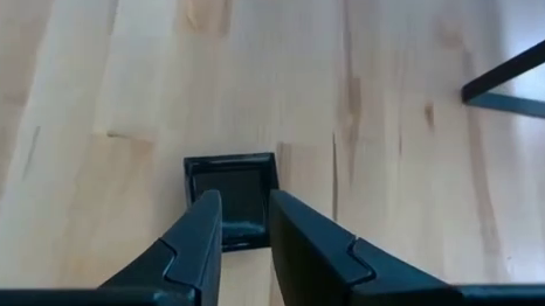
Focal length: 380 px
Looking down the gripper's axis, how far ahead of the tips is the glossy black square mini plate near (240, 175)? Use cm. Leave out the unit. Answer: 12.8
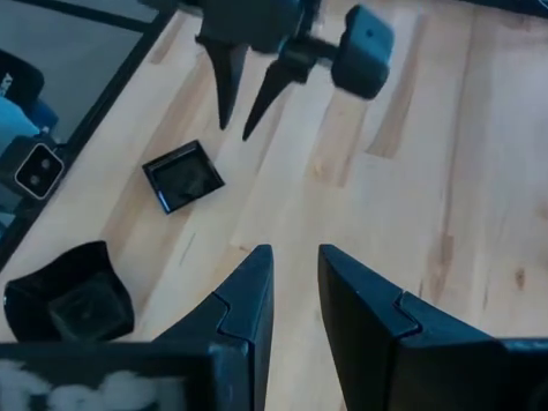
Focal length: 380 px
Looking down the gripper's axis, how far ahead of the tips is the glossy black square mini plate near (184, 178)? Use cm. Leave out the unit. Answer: 25.8
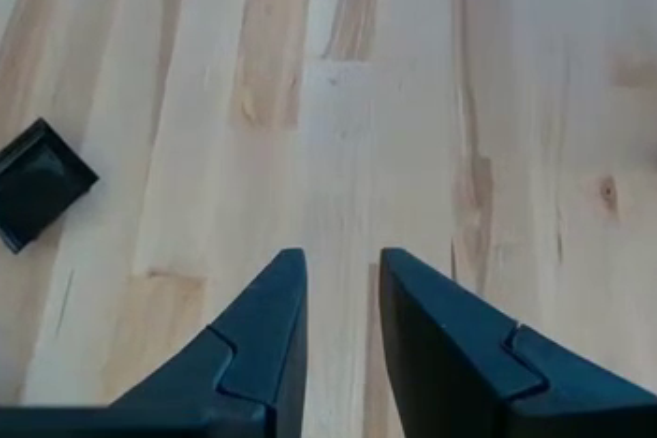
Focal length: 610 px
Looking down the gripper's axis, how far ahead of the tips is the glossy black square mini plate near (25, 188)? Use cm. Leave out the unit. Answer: 23.5
